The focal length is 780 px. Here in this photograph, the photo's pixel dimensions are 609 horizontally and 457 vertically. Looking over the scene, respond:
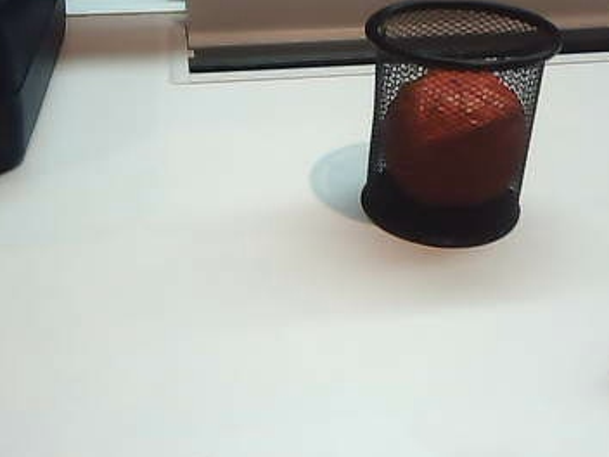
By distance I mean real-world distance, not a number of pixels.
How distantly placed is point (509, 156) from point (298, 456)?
181 millimetres

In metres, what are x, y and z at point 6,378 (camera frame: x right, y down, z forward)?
(-0.119, 0.060, 0.313)

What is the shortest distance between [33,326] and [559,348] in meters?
0.222

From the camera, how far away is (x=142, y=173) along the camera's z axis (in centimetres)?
45.1

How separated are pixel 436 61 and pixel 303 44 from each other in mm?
299

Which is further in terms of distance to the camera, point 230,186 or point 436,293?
point 230,186

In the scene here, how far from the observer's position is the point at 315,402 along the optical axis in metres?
0.303

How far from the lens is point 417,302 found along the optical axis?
1.160 ft

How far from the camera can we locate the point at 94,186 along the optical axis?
439mm

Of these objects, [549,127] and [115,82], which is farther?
[115,82]

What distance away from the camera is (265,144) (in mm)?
480

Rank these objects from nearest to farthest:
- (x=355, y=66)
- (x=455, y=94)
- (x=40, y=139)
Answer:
(x=455, y=94) → (x=40, y=139) → (x=355, y=66)

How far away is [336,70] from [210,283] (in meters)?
0.265

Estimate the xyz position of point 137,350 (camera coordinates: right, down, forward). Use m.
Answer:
(-0.069, 0.051, 0.327)

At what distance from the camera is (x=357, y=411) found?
29.9 centimetres

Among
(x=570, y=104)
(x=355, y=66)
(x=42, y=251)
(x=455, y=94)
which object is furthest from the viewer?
(x=355, y=66)

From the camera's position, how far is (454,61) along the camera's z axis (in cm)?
33.9

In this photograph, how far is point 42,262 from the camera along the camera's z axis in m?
0.378

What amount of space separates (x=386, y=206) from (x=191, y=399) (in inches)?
6.01

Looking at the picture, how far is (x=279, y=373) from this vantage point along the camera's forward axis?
0.316m

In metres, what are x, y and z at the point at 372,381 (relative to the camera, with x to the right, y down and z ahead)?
(0.027, 0.060, 0.313)

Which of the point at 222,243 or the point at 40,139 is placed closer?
the point at 222,243

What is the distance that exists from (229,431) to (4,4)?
278 millimetres
